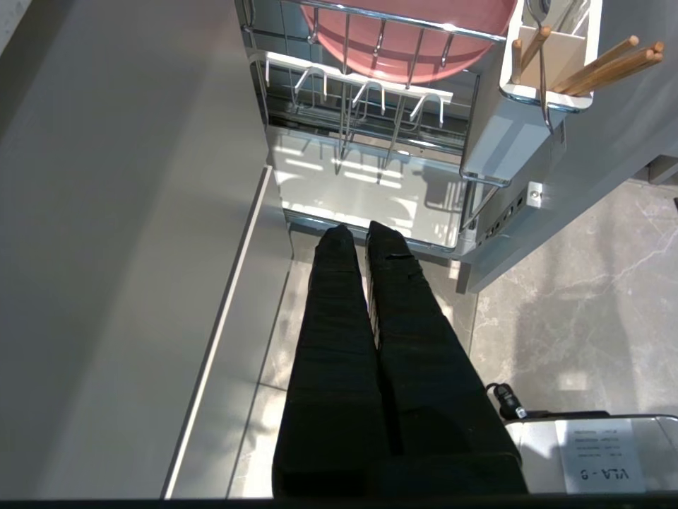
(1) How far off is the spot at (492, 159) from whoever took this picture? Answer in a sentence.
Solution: Seen from the camera, the spot at (492, 159) lies at a depth of 49.6 centimetres.
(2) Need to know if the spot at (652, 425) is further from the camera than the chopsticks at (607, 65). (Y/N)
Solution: Y
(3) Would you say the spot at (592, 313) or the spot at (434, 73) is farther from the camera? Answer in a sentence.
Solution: Comparing how far the spot at (592, 313) and the spot at (434, 73) are from the camera, the farther is the spot at (592, 313).
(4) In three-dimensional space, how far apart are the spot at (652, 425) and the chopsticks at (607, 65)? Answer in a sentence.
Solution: The real-world distance between the spot at (652, 425) and the chopsticks at (607, 65) is approximately 51.0 centimetres.
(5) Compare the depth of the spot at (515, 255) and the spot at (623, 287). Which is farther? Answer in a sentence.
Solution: Seen from the camera, of the spot at (515, 255) and the spot at (623, 287) the further one is the spot at (623, 287).
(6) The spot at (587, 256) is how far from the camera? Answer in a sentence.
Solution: The distance from the camera to the spot at (587, 256) is 92.8 centimetres.
